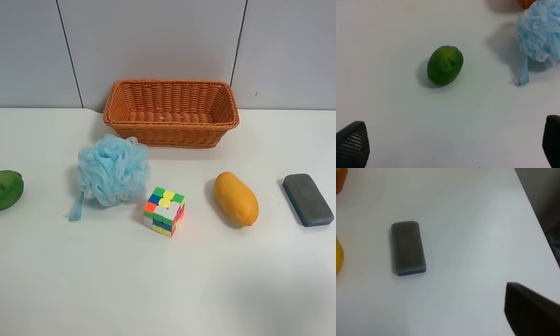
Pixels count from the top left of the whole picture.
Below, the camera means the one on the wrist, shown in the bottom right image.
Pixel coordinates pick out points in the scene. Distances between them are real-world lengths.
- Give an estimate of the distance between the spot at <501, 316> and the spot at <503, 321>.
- 0.009 metres
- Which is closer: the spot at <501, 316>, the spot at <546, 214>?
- the spot at <501, 316>
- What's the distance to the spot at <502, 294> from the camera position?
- 0.343 metres
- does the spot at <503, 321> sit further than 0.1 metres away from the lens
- yes
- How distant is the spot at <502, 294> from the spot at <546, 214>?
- 0.827 metres
